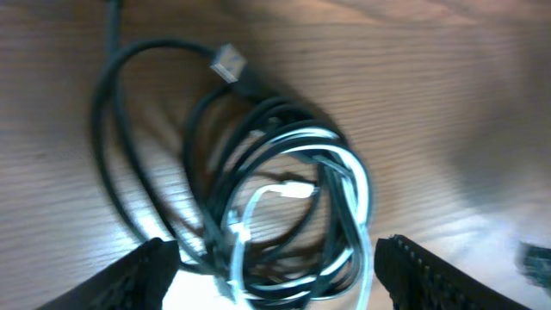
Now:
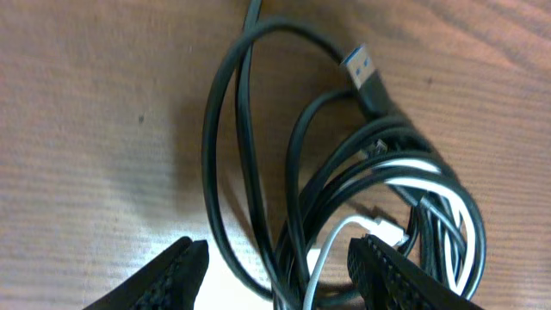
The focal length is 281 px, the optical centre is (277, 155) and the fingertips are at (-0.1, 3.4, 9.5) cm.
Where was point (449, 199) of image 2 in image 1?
[337, 152]
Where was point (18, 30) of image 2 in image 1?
out of view
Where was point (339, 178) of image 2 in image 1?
[242, 158]
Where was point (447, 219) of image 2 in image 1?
[339, 166]
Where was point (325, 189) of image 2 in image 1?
[231, 170]
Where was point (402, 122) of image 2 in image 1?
[281, 101]
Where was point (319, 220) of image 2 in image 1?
[231, 198]
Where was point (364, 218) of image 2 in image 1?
[275, 183]
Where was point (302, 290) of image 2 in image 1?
[228, 258]
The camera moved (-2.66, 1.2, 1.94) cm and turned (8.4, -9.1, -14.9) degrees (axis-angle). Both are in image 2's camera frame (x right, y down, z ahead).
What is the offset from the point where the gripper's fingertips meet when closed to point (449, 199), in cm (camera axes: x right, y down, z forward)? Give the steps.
Same point in image 1: (337, 152)
Lens distortion: small
With the camera's turn undone = (337, 152) rotated by (-8.4, 9.1, 14.9) degrees = (380, 217)
Disparity in x = 380 - 449 = -69 px
Pixels from centre = 380 - 277 = 103 px
Depth = (focal length * move right - pixels from centre * move ahead) / disparity = (281 * (-2.66) - 103 * 1.94) / (-69) = (-747.46 - 199.82) / (-69) = -947.28 / (-69) = 13.7 cm
Right of the camera = (x - centre x) * depth / focal length = (449 - 277) * 13.7 / 281 = 8.4 cm
Down from the camera = (y - centre y) * depth / focal length = (199 - 155) * 13.7 / 281 = 2.1 cm
From the fingertips = (right, down, depth) - fingertips = (8.4, 2.1, 13.7) - (-0.1, 3.4, 9.5) = (8.5, -1.3, 4.2) cm
If I closed now, would that point be between the fingertips? no
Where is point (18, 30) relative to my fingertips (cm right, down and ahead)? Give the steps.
Same point in image 1: out of view, so can't triangulate
Estimated depth ~ 10.8 cm
Right of the camera ~ -10.1 cm
Down from the camera ~ -4.9 cm
From the fingertips = (right, down, depth) - fingertips = (-10.1, -4.9, 10.8) - (-0.1, 3.4, 9.5) = (-10.0, -8.3, 1.3) cm
If I closed now, would that point be between the fingertips? no
